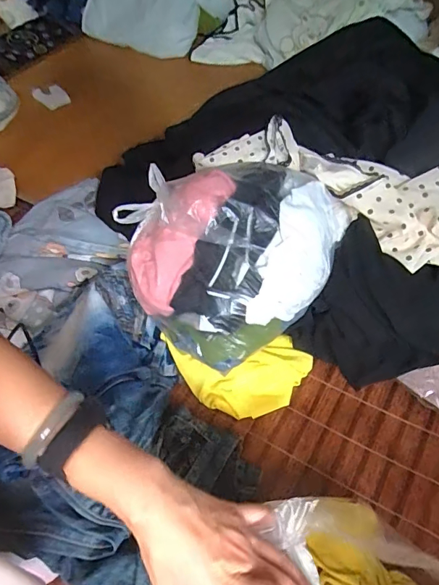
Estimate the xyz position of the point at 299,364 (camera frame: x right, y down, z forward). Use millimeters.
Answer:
(119, 107, 651)

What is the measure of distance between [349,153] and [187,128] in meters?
0.398

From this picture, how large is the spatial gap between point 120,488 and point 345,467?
0.356m

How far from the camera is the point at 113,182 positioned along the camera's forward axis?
2.941ft

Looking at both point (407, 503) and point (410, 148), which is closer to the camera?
point (407, 503)

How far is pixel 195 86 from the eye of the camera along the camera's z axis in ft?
3.951

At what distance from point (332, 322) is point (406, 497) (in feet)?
0.782

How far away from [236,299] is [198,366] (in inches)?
6.37

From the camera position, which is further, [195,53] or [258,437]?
[195,53]

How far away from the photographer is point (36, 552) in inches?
19.73

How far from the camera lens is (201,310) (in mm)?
565

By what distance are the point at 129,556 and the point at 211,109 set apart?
77.9 cm

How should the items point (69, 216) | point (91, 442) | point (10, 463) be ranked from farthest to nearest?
1. point (69, 216)
2. point (10, 463)
3. point (91, 442)

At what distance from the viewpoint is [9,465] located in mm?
505

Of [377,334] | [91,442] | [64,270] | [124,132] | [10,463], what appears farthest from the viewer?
[124,132]

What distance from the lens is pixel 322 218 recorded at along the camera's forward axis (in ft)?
1.983

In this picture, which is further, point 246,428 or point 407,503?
point 246,428

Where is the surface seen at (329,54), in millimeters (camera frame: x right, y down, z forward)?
(196, -425, 782)

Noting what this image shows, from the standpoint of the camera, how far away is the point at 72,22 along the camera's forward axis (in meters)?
1.546

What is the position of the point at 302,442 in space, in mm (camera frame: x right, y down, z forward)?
(116, 209, 610)

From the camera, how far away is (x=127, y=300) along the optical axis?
656 mm

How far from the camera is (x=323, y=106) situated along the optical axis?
2.352ft

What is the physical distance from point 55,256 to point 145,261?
0.309 m
